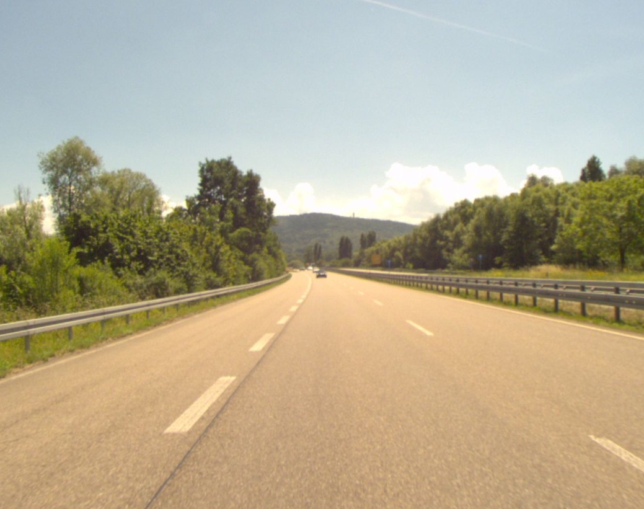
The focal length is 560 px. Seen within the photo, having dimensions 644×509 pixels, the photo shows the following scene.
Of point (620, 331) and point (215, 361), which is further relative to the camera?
point (620, 331)

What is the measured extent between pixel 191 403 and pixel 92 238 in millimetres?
24497

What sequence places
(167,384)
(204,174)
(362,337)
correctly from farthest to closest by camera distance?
(204,174) → (362,337) → (167,384)

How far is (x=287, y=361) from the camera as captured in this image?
10543mm

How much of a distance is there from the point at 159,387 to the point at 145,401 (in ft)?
2.84

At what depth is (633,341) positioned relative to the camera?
11139 millimetres

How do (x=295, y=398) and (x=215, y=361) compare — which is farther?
(x=215, y=361)

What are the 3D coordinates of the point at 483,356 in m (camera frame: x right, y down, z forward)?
(2.83, 1.81, 9.90)

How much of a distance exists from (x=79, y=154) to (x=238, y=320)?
190 ft

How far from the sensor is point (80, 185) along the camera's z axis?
228ft

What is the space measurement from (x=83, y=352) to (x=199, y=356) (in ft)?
9.53

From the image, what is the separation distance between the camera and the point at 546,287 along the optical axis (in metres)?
20.4

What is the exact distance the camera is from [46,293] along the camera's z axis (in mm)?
18913

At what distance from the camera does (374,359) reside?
396 inches

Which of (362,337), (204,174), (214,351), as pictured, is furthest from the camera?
(204,174)

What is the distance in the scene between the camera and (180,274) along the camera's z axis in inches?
1257

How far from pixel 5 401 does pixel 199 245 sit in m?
31.8

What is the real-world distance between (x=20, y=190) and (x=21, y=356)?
49747 millimetres

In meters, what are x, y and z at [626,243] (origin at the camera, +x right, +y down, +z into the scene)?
(26.93, -0.91, 50.53)

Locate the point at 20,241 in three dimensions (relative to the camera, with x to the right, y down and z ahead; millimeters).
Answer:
(-27258, -1115, 50572)

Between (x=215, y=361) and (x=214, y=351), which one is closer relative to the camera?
(x=215, y=361)

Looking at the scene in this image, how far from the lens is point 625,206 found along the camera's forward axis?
54110mm

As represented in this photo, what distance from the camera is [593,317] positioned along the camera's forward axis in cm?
1587
